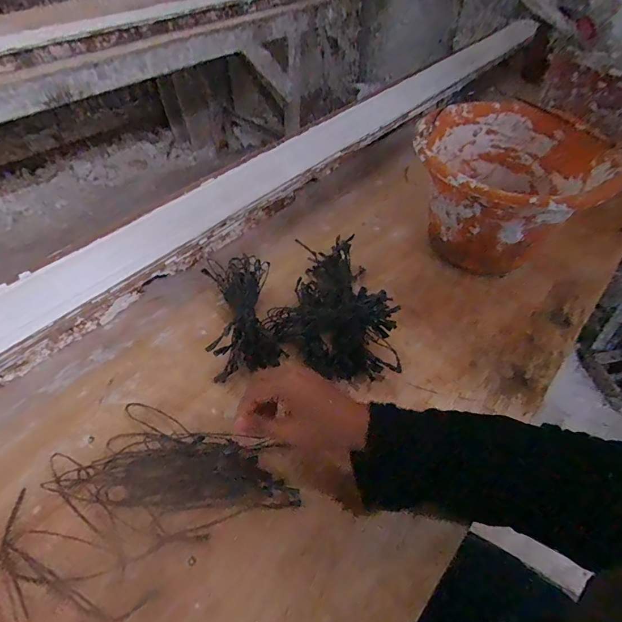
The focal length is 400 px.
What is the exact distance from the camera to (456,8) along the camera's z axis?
1.471 metres

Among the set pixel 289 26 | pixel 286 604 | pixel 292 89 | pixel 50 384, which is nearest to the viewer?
pixel 286 604

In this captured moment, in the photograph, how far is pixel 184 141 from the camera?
234.2 cm

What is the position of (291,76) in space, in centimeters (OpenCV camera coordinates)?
(-8.5, -103.5, 174.0)

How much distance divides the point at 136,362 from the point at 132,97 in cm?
219.5

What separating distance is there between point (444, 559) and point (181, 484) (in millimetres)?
252

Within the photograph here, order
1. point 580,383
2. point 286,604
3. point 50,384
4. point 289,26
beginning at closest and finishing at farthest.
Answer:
point 286,604 < point 50,384 < point 580,383 < point 289,26

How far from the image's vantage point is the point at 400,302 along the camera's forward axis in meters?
0.547

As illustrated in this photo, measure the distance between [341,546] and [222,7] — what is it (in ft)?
5.373

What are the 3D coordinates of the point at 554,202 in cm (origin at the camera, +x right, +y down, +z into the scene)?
(26.0, -11.6, 41.7)

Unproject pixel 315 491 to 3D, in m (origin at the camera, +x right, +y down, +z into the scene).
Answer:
(0.004, 0.174, 0.382)

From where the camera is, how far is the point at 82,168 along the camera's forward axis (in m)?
2.135

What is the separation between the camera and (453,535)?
36.2 cm

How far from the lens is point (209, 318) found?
51.9 centimetres

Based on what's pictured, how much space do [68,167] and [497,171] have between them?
227.9 centimetres

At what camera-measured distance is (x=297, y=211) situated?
672mm

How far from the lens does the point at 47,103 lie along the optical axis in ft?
3.627

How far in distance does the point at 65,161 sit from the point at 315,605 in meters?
2.480

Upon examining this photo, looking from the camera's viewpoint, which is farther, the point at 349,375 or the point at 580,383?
the point at 580,383

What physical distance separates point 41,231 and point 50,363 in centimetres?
161.4

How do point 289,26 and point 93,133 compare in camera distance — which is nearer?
point 289,26

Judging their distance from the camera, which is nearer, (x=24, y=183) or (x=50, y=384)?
(x=50, y=384)

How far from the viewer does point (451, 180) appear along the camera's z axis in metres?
0.457
